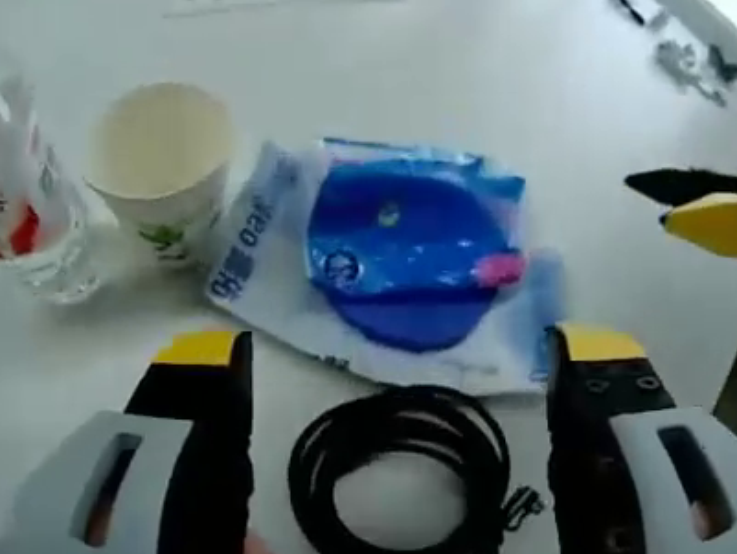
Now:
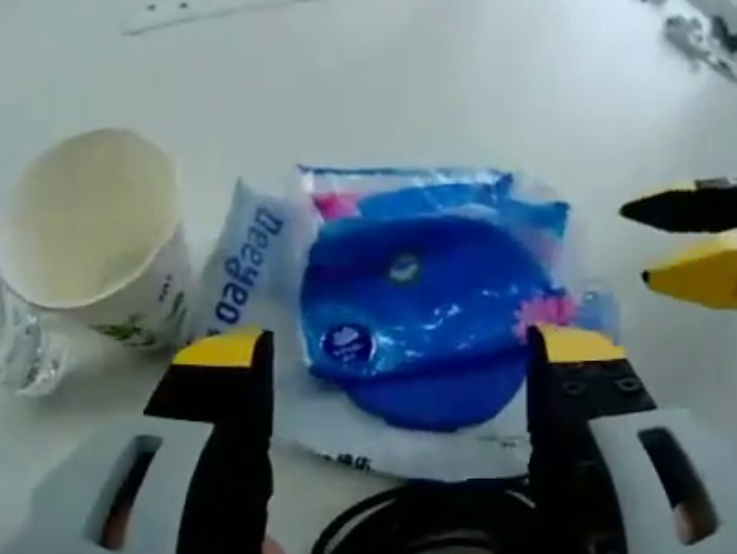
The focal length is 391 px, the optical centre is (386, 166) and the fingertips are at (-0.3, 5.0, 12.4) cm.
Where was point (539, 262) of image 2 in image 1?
[498, 224]
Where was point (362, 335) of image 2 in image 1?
[352, 263]
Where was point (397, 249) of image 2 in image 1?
[385, 198]
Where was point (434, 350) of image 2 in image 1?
[410, 282]
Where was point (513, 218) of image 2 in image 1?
[480, 187]
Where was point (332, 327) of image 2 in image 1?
[330, 253]
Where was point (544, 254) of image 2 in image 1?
[502, 218]
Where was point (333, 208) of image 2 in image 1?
[339, 166]
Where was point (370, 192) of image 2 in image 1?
[367, 159]
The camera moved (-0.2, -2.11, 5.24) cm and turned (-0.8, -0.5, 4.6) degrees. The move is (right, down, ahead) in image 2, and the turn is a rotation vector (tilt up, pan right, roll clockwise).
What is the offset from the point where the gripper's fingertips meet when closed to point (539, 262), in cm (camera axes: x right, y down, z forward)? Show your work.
In image 1: (498, 224)
Lens distortion: too large to triangulate
Estimated depth ≈ 18.5 cm
Right of the camera ≈ 7.8 cm
Down from the camera ≈ 4.9 cm
From the fingertips = (right, down, depth) - fingertips = (7.8, 4.9, 18.5) - (-0.3, 5.0, 12.4) = (8.1, -0.1, 6.1) cm
Between the fingers? no
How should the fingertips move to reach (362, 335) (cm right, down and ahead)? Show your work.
In image 1: (352, 263)
Lens distortion: too large to triangulate
Estimated depth ≈ 15.2 cm
Right of the camera ≈ -1.0 cm
Down from the camera ≈ 7.0 cm
From the fingertips = (right, down, depth) - fingertips = (-1.0, 7.0, 15.2) - (-0.3, 5.0, 12.4) = (-0.7, 2.0, 2.8) cm
Between the fingers? no
